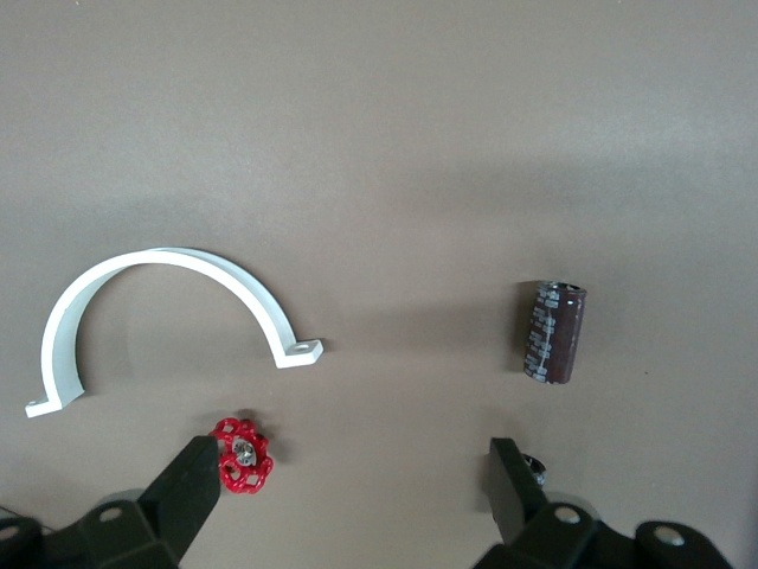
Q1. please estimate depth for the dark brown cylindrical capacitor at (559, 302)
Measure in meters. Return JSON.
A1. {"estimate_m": 0.280}

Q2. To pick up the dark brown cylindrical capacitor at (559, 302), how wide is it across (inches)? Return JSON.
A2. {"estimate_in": 1.1}

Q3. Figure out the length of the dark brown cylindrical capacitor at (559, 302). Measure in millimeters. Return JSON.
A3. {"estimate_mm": 64}

